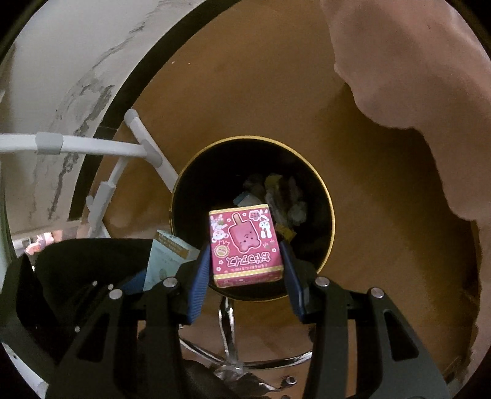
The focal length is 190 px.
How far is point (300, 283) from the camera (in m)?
0.08
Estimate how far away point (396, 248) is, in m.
0.36
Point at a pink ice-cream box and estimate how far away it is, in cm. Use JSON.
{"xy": [246, 255], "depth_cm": 11.4}
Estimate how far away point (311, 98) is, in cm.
40.6
